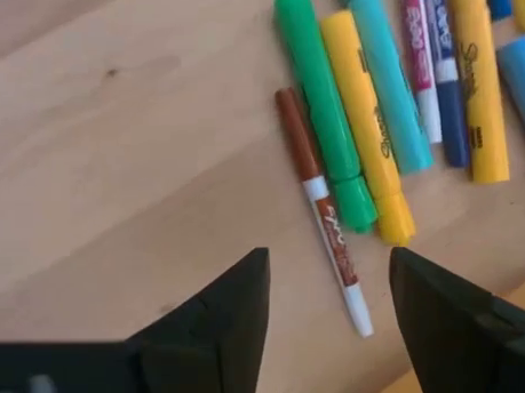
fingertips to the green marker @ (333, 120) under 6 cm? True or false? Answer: false
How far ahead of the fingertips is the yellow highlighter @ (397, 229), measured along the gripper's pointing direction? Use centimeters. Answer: 7.7 cm
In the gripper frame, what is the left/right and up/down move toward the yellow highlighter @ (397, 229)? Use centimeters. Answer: 4.5 cm to the right and 2.2 cm down
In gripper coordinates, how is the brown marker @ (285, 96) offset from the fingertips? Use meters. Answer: 0.012 m to the left, 0.041 m up and 0.098 m forward
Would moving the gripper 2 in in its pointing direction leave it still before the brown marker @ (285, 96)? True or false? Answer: true
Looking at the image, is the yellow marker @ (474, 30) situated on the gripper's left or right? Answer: right
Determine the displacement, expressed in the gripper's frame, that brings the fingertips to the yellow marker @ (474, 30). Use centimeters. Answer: 8.6 cm to the right, 7.4 cm up and 11.5 cm forward
